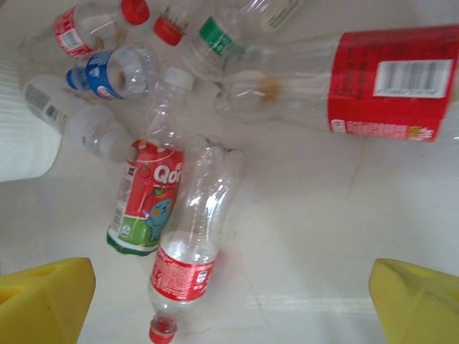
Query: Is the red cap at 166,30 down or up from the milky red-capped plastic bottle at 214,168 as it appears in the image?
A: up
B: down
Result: A
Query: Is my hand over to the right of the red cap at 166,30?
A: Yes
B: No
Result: A
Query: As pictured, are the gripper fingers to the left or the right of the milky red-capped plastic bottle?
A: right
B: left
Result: A
